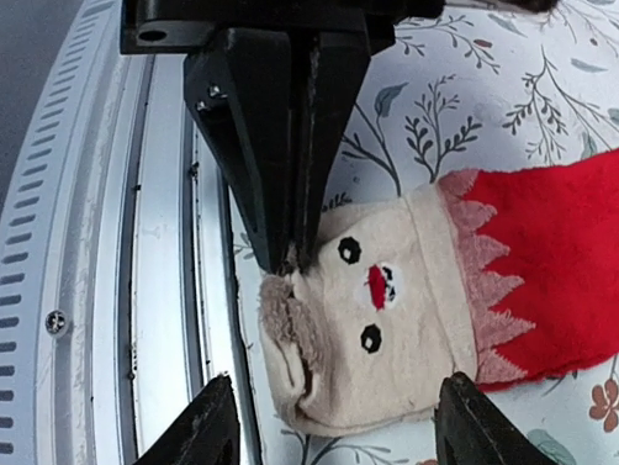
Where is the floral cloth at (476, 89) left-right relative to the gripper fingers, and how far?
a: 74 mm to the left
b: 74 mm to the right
b
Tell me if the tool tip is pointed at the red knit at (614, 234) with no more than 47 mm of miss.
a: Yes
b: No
b
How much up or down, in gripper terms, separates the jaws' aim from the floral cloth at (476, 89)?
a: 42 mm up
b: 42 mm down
a
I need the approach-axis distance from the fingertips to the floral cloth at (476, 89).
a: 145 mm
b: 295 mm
a
